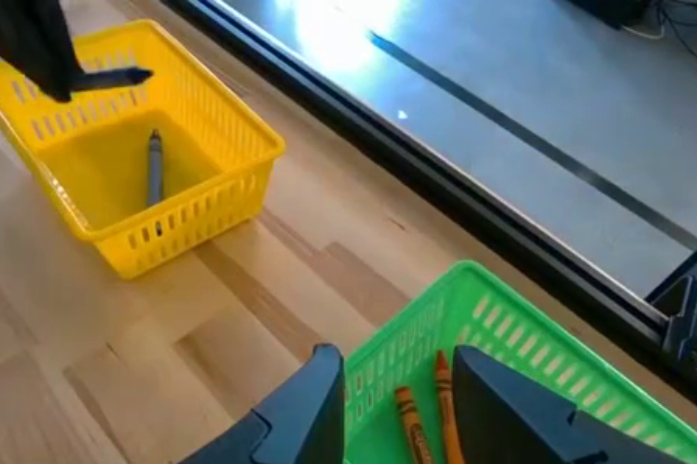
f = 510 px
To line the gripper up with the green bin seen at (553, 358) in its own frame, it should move 7.8 centimetres right and 5.9 centimetres down.
